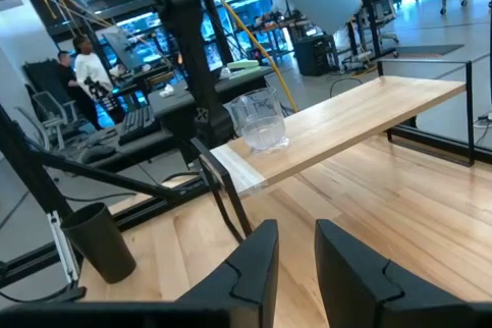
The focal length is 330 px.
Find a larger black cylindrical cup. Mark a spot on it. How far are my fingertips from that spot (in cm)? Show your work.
Where the fingertips would meet: pixel (301, 231), depth ≈ 10.9 cm
Larger black cylindrical cup: pixel (90, 227), depth ≈ 52.7 cm
Ahead = object depth − fingertip depth = 52.7 − 10.9 = 41.8 cm
Right of the fingertips ≈ -29.9 cm
Down from the fingertips ≈ 6.6 cm
Distance = √(ahead² + right² + down²) = √(41.8² + (-29.9)² + 6.6²) = 51.8 cm
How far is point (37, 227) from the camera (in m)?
2.752
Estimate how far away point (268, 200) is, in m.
0.680
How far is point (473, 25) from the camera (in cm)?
395.6
